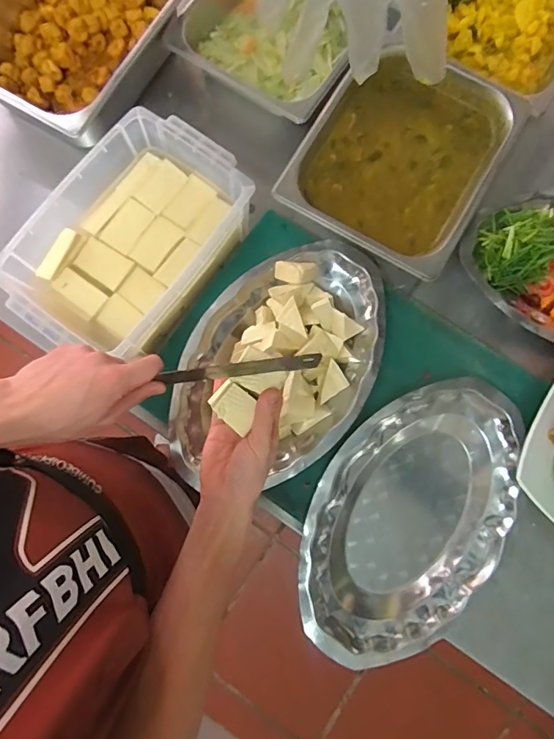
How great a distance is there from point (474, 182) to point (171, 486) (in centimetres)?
65.9

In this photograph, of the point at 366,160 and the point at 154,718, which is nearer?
the point at 154,718

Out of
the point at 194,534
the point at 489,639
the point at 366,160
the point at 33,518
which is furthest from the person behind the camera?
the point at 366,160

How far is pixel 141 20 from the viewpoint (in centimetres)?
80.0

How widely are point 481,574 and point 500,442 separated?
0.567 feet

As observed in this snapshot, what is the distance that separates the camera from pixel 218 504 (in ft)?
1.56

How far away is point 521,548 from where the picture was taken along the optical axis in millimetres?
672

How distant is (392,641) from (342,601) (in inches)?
2.94

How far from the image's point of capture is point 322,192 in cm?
72.3

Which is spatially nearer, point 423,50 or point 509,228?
point 423,50

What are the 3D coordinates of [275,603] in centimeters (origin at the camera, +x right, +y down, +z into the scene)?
(-0.5, 78.8, 157.4)

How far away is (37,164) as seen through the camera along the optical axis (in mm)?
765

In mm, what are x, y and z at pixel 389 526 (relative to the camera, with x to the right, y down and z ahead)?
(158, 220, 655)

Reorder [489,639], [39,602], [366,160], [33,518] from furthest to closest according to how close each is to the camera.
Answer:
[366,160]
[489,639]
[33,518]
[39,602]

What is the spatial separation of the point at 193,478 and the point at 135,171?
472mm

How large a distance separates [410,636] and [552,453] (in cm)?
29.1

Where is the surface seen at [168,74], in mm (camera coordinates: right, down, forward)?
(-199, -539, 809)

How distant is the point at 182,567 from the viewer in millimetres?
455

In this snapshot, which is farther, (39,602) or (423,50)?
(423,50)

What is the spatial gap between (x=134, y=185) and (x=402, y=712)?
165.9 cm

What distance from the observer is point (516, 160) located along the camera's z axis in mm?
821

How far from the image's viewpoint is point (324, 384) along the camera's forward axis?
2.076ft

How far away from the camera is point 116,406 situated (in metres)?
0.42
